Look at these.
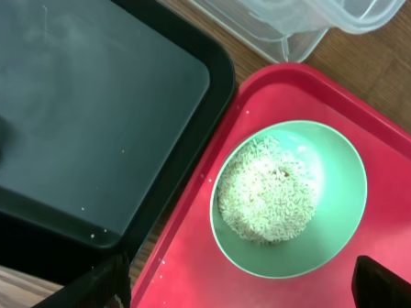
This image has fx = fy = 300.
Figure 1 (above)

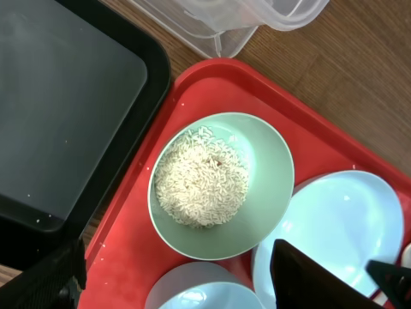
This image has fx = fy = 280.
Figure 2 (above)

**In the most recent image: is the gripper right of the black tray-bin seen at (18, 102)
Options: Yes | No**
Yes

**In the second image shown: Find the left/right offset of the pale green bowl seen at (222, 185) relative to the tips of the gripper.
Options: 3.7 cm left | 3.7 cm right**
3.7 cm right

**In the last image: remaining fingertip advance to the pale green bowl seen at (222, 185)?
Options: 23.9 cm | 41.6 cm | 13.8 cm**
13.8 cm

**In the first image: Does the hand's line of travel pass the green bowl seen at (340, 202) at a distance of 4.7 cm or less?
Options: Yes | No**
No

